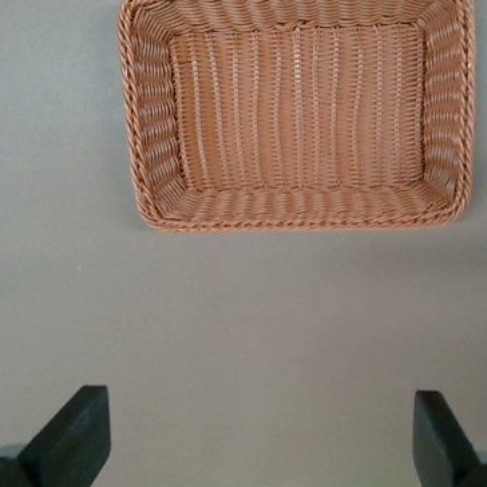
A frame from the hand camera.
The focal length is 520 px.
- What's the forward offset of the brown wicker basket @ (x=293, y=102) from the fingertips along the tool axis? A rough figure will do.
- Around 42 cm forward.
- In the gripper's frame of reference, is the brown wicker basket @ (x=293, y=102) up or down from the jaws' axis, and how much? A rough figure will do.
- It's 16 cm up.
